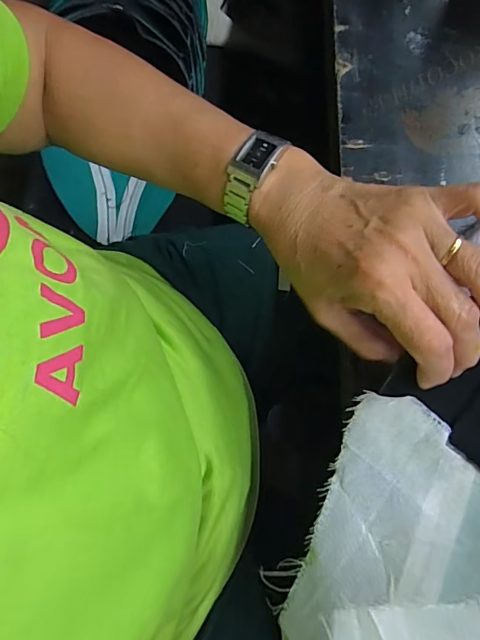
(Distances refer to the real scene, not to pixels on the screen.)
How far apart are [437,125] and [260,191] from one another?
164 mm

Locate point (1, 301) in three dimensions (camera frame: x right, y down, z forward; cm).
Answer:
(-9.4, -1.1, 19.5)

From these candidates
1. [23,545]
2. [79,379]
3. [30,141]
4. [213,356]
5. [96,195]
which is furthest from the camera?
[96,195]

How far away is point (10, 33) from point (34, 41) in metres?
0.026

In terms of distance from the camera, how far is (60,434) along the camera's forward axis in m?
0.214

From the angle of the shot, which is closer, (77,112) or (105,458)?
(105,458)

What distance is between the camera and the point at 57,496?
0.693 ft

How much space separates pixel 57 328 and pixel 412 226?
0.170 m

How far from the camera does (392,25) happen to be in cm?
30.7

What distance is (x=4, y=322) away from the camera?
194 millimetres

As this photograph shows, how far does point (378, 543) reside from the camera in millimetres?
257

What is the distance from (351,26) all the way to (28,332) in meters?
0.318

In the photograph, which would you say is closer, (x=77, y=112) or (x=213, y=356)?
(x=77, y=112)

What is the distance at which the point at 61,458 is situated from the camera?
21.5 centimetres

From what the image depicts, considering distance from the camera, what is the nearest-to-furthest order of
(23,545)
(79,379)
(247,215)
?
(23,545), (79,379), (247,215)

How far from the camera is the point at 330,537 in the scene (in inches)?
10.48

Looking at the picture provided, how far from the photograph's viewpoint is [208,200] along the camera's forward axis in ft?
0.892

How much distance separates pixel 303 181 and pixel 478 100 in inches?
7.00

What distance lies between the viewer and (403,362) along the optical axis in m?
0.241

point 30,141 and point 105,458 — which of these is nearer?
point 105,458

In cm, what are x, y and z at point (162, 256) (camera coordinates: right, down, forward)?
(-6.7, -6.2, 41.0)

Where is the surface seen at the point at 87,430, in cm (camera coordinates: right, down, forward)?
(-6.8, 4.8, 22.8)

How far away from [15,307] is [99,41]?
195mm
